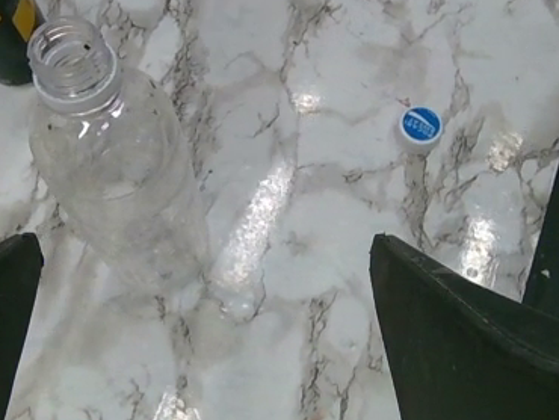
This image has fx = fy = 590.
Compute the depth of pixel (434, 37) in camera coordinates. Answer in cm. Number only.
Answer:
44.1
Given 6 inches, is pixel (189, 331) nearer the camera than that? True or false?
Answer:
False.
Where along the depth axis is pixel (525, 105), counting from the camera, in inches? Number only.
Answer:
16.7
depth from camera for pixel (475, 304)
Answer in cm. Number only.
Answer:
10.2
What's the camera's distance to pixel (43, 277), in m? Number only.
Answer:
0.378
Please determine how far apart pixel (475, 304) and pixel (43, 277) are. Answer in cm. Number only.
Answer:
33.4
